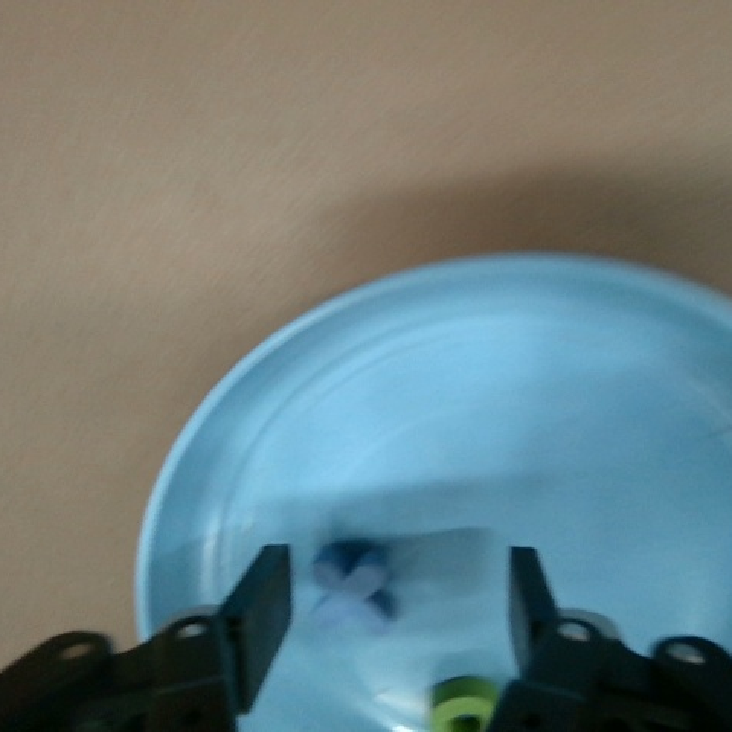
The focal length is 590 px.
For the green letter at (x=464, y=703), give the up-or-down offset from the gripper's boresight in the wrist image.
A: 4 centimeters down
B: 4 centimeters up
A

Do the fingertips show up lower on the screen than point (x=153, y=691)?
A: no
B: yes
A

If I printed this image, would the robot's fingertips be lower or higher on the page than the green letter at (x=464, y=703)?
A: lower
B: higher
B

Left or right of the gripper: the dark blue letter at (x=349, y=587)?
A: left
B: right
A

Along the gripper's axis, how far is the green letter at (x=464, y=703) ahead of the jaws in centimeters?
1 centimeter.

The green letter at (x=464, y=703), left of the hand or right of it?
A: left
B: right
B

